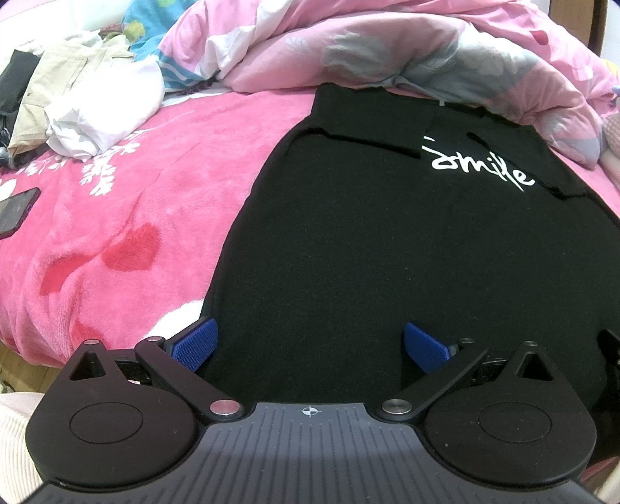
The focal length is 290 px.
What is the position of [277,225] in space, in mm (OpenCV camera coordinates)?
(-22, -21, 194)

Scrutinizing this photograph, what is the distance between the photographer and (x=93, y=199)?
0.706 feet

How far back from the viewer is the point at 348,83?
1.409 feet

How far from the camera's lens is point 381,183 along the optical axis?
236mm

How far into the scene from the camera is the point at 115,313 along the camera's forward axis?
0.481 feet

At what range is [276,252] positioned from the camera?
0.178 m

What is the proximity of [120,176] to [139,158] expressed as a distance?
0.117 feet

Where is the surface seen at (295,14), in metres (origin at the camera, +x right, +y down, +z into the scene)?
(-0.021, -0.370, 0.331)

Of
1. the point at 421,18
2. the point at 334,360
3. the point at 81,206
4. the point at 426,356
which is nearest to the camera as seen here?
the point at 426,356

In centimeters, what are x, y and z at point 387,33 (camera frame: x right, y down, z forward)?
(12.0, -34.3, 34.0)

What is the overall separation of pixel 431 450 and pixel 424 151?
30.2 cm

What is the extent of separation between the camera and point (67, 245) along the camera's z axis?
0.548 feet

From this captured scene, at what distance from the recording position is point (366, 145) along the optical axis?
0.283m

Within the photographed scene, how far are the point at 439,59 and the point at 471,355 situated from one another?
483 mm

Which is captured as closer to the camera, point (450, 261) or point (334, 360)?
point (334, 360)

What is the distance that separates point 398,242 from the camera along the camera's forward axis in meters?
0.189

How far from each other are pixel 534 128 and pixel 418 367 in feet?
1.681

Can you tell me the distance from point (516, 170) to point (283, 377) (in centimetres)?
34.0

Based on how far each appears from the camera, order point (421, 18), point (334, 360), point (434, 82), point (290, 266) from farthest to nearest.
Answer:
1. point (434, 82)
2. point (421, 18)
3. point (290, 266)
4. point (334, 360)

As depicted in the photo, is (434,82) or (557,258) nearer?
(557,258)

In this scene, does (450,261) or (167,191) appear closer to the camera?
(450,261)

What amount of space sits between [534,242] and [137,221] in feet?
1.049

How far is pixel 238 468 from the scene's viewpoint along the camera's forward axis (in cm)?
4.3
